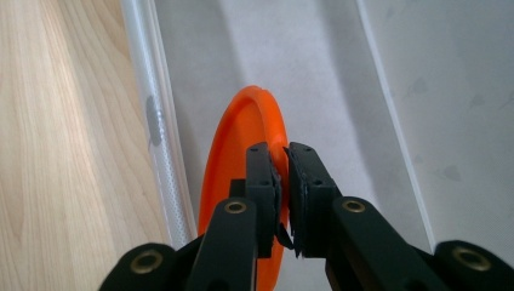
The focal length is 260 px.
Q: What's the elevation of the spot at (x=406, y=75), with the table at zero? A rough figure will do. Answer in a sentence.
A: Its height is 0.03 meters.
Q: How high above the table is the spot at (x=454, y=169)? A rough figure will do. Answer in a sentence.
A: Its height is 0.05 meters.
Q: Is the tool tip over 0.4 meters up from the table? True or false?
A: false
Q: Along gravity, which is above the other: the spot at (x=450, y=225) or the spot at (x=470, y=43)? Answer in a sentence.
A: It's the spot at (x=470, y=43).
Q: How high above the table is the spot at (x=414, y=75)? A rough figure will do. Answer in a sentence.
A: It's 0.04 meters up.
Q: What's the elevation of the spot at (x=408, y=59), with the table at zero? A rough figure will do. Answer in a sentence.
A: Its height is 0.04 meters.
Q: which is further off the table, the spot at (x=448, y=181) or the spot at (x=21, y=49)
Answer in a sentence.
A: It's the spot at (x=448, y=181).
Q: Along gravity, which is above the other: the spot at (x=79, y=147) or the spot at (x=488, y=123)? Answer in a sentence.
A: The spot at (x=488, y=123) is higher.
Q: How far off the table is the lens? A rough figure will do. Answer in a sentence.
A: It's 0.29 meters up.
